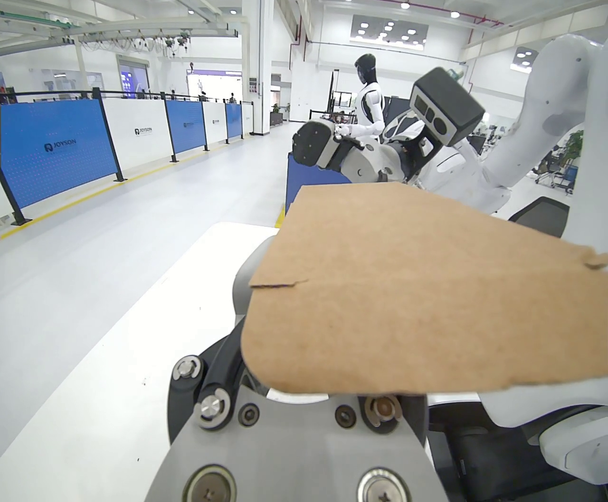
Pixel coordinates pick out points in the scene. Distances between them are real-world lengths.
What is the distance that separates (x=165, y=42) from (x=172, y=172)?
187.68 inches

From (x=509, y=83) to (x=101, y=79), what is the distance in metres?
10.463

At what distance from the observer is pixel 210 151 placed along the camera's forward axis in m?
4.924

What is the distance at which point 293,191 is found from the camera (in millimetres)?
1621

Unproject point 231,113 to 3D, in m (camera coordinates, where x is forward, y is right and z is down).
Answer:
(5.612, -1.618, -3.600)

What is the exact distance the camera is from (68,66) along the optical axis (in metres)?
4.117

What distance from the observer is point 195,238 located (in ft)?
6.841

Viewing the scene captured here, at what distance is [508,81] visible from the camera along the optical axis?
5.671 m

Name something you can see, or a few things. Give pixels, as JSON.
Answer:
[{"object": "brown corrugated cardboard carton", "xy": [404, 284]}]

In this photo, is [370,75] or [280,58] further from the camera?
[280,58]

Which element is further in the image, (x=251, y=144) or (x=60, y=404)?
(x=251, y=144)

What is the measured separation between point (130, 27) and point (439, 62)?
26.677ft

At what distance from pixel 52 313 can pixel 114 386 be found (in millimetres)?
1465

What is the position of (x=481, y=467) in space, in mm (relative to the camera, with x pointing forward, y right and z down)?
(585, 539, 610)

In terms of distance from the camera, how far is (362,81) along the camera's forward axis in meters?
2.155

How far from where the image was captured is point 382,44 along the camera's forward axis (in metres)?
6.072

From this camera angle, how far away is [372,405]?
0.059 meters

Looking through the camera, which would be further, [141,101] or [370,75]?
[141,101]
